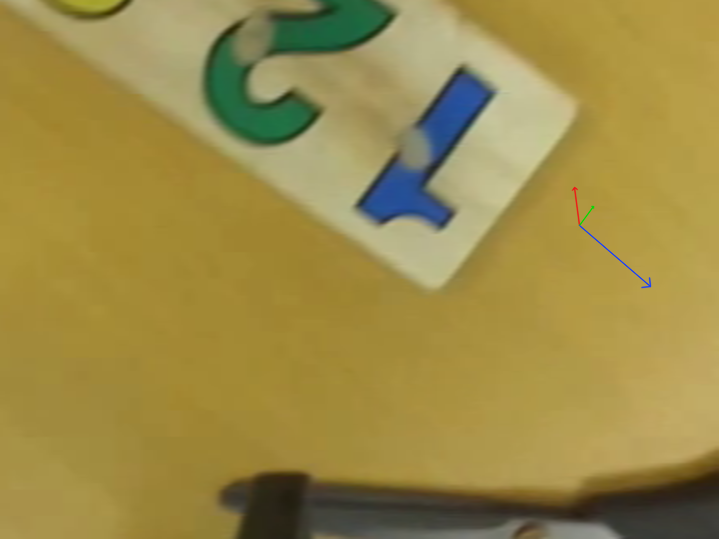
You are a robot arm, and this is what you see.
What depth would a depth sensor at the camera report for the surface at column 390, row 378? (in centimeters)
30.2
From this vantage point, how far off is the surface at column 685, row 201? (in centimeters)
28.4
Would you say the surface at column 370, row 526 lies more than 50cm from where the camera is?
no
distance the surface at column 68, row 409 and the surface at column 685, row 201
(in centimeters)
16.1
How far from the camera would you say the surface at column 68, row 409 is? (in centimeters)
30.9
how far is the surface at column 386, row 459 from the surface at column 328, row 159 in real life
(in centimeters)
8.4
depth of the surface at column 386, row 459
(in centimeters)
31.0
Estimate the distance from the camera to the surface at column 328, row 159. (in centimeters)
27.1
